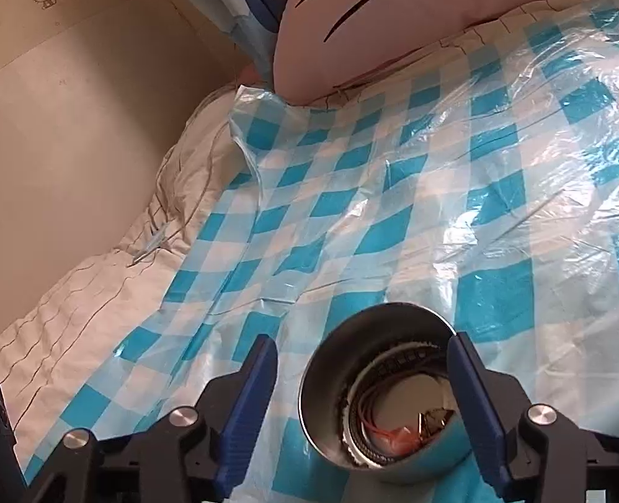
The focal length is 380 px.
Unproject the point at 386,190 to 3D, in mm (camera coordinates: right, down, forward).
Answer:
(88, -71, 430)

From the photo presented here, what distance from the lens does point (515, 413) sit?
75 mm

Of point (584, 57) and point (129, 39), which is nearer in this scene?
point (584, 57)

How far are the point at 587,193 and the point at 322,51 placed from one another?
645 mm

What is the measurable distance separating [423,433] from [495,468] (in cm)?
13.3

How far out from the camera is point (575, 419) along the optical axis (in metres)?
0.138

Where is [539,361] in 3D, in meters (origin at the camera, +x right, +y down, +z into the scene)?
(0.123, 0.061, 0.173)

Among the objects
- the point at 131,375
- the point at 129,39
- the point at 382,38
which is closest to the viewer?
the point at 131,375

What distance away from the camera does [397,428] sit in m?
0.197

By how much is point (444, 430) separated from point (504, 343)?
0.261 ft

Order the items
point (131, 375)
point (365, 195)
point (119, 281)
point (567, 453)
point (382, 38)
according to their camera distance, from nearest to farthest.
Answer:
1. point (567, 453)
2. point (131, 375)
3. point (365, 195)
4. point (119, 281)
5. point (382, 38)

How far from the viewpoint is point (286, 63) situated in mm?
769

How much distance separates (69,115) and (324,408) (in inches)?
36.24

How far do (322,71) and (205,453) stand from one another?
2.616ft

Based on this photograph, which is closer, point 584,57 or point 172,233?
point 584,57

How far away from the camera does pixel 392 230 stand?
13.93 inches

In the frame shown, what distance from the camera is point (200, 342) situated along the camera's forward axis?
0.412 metres

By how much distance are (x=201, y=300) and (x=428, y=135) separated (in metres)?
0.360

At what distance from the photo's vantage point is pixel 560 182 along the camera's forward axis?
245mm

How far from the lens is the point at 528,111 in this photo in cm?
35.0

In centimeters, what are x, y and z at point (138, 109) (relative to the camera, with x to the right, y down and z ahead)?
(-47.4, -37.6, 90.9)

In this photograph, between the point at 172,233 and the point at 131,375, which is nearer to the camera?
the point at 131,375

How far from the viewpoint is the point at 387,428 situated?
20.1cm
